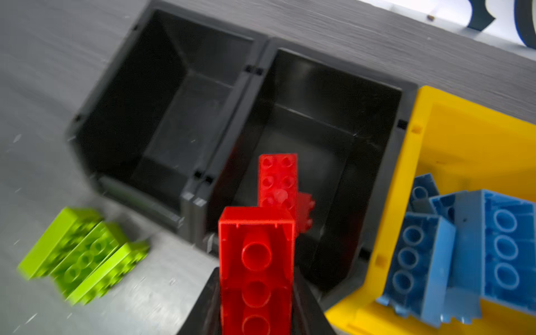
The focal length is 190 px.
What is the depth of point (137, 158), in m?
0.21
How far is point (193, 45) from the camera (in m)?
0.20
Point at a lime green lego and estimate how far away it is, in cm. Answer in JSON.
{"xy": [75, 221], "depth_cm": 18.4}
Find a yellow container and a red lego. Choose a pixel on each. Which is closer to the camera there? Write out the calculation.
Yellow container: pixel (468, 143), depth ≈ 15.2 cm
Red lego: pixel (255, 229), depth ≈ 7.8 cm
Depths: 7.8 < 15.2
Answer: red lego
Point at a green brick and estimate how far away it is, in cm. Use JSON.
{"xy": [105, 239], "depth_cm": 18.8}
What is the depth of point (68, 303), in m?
0.20
